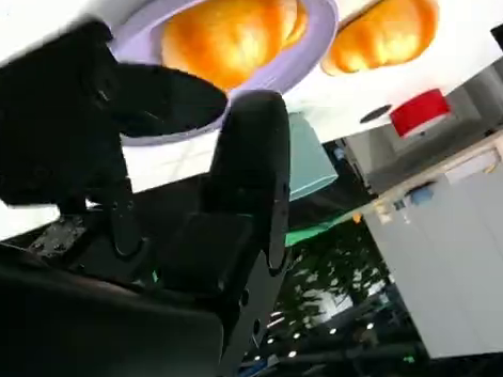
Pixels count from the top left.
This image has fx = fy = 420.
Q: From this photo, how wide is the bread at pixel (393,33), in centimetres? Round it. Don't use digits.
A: Five centimetres.
